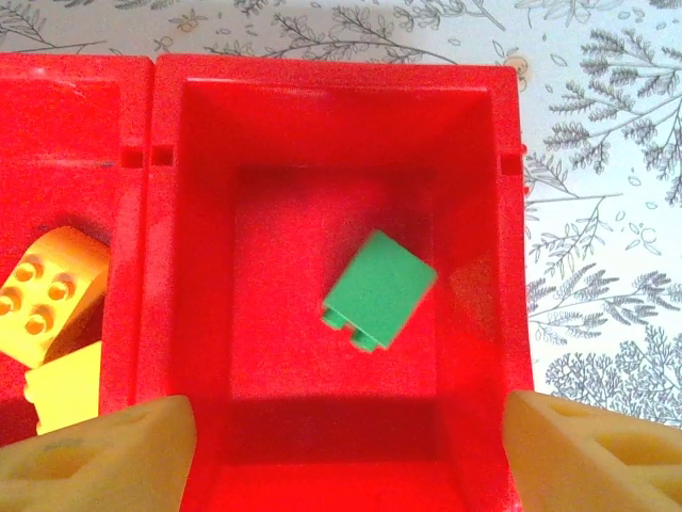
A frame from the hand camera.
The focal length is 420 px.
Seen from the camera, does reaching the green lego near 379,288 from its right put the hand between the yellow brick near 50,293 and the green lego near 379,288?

No.

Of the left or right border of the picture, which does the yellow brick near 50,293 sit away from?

Right.

